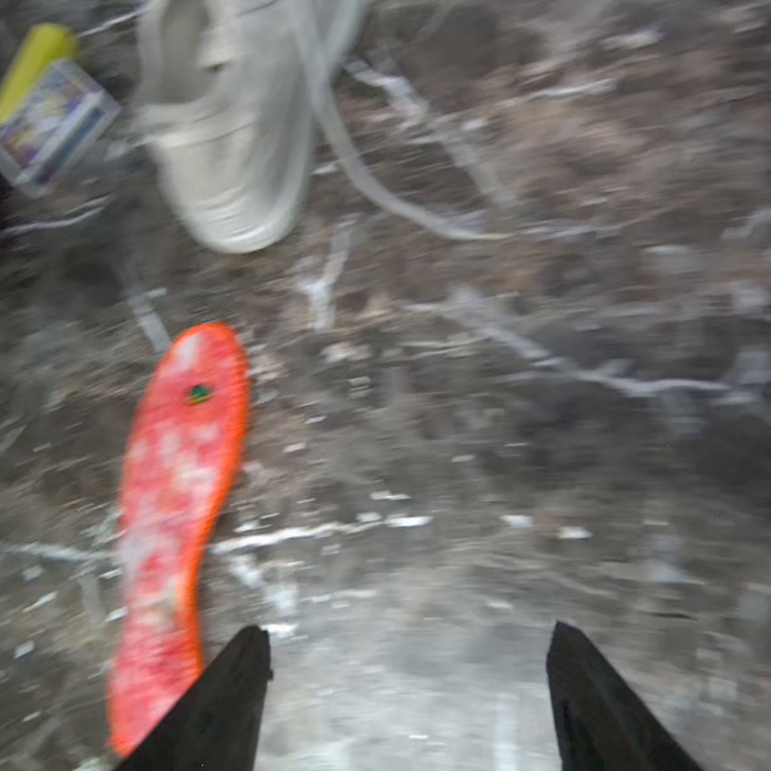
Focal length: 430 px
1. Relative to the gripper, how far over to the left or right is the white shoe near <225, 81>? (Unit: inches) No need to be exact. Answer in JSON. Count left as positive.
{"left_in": 4}
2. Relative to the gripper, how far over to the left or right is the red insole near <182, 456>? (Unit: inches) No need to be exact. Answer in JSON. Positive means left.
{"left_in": 5}
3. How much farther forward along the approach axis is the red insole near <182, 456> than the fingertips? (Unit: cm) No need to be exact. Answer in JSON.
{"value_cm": 15}
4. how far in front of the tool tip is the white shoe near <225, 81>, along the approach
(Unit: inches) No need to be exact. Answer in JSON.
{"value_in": 8}
